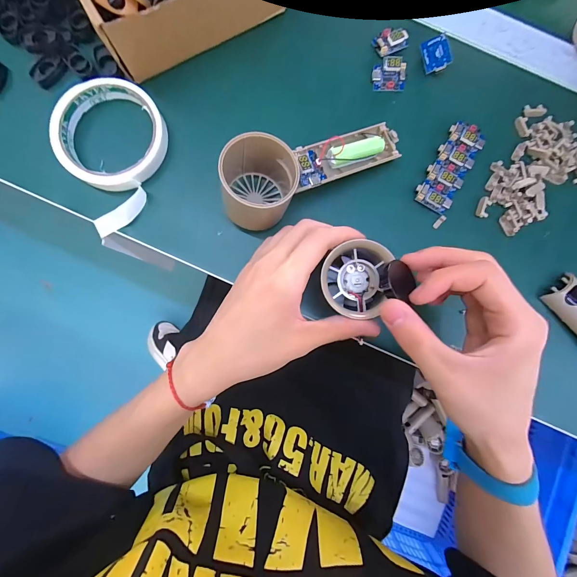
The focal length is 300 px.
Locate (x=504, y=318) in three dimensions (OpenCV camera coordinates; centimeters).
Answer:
(12.1, 1.7, 16.6)

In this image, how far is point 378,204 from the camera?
270 mm

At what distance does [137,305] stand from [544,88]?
46.08 inches

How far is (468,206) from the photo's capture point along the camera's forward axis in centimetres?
26.9

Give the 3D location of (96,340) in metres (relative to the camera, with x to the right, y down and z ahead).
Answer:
(-0.687, 0.186, 1.053)

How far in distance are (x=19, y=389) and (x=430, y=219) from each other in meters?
1.284

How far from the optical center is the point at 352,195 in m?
0.265

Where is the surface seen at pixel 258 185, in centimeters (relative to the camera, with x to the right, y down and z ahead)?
(-2.6, -9.2, 26.3)

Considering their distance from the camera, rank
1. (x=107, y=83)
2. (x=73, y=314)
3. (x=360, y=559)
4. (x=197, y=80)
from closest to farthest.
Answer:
(x=360, y=559)
(x=107, y=83)
(x=197, y=80)
(x=73, y=314)

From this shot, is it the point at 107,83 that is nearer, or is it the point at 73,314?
the point at 107,83

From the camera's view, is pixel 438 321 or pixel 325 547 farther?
pixel 438 321

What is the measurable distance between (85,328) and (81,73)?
101.0 cm

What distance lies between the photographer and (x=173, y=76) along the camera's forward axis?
27.1 cm

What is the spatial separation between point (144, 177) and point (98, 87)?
0.086 m

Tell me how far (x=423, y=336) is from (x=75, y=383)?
1203 millimetres

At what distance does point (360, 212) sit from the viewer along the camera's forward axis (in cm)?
26.9

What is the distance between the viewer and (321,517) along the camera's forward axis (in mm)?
238

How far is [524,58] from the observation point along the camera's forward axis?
0.278m

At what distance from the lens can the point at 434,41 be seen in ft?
0.879

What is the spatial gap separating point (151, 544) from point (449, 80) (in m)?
0.439

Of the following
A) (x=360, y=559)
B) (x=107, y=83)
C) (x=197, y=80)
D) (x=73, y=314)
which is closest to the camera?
(x=360, y=559)

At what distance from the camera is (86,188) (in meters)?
0.260

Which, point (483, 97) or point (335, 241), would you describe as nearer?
point (335, 241)
